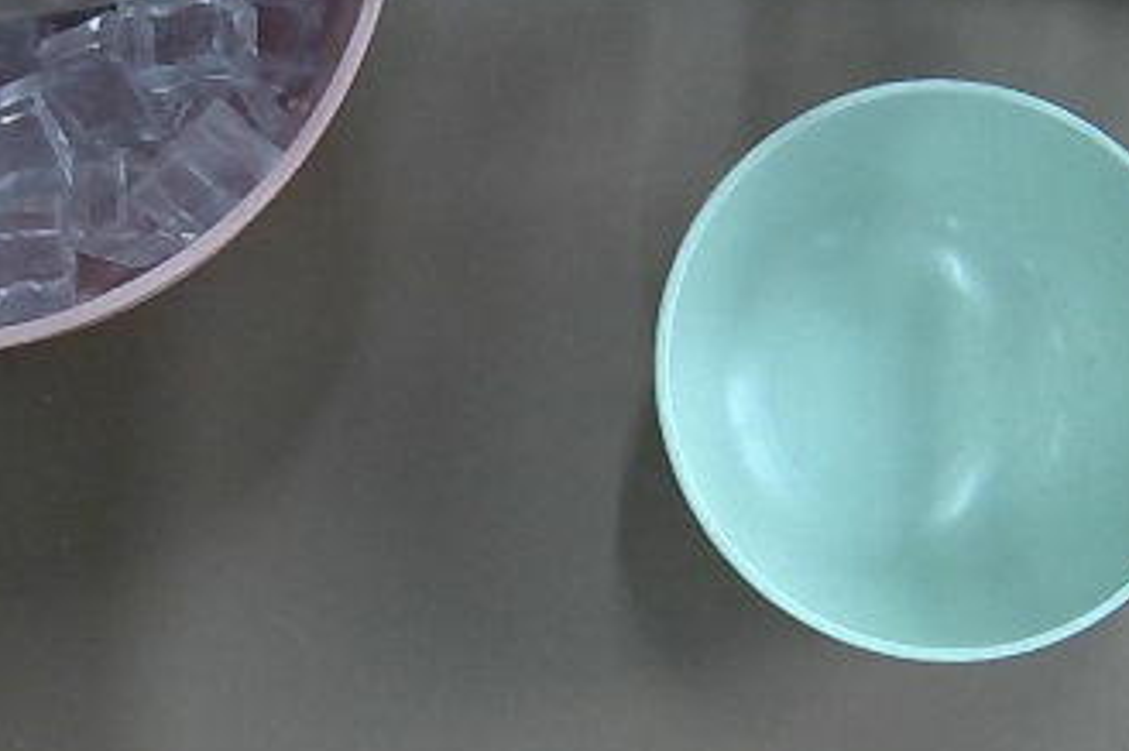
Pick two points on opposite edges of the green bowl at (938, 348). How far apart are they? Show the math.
Actual size ≈ 13.4 cm
Edge pixels: (941, 84), (941, 660)
Size in the image = 660 − 84 = 576 px
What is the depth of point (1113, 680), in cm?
41.9
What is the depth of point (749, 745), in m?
0.411
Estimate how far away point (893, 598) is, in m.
0.386
